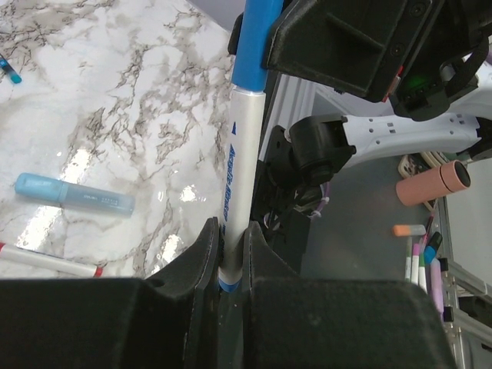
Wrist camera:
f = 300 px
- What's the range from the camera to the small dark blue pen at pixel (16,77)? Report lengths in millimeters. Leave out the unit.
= 346
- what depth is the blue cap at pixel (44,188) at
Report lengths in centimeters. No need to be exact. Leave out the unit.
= 31
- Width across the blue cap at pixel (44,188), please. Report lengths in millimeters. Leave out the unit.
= 23
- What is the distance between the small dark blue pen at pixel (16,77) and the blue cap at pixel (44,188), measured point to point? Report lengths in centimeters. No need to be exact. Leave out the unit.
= 15
